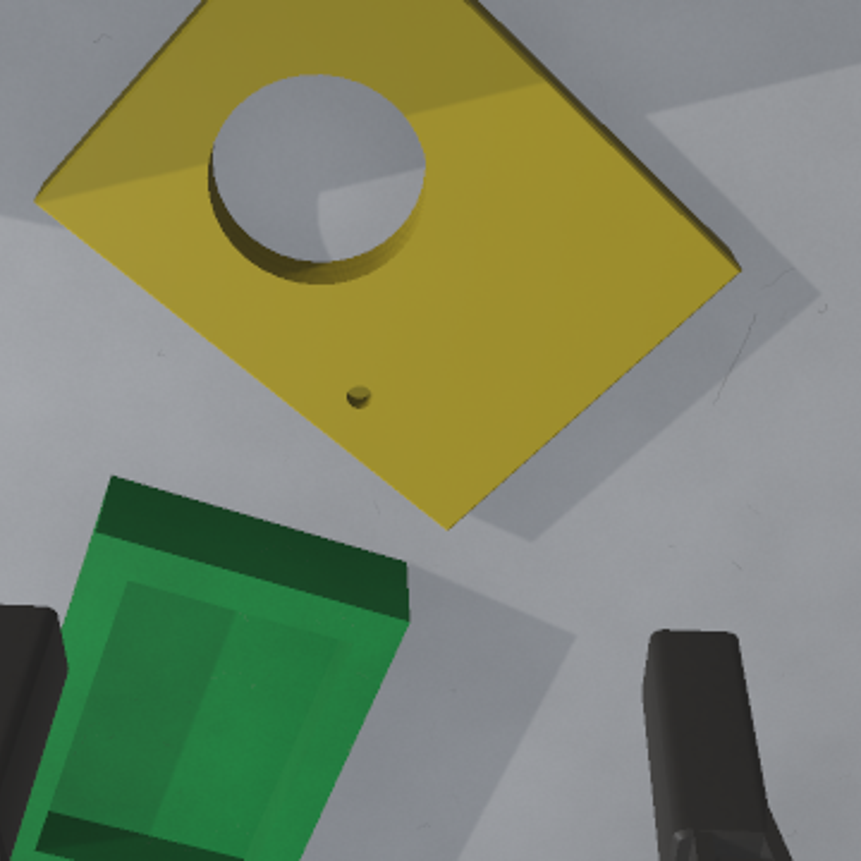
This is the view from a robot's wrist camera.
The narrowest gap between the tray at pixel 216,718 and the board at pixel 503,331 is 1.5 centimeters.
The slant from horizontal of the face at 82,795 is 0 deg.
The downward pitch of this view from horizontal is 61 deg.
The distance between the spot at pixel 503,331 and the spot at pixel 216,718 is 9.9 centimeters.
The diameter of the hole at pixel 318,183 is 3.5 centimeters.
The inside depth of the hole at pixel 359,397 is 0.4 centimeters.
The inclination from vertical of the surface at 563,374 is 90 deg.
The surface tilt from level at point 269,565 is 90 deg.
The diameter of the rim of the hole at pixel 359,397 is 0.4 centimeters.
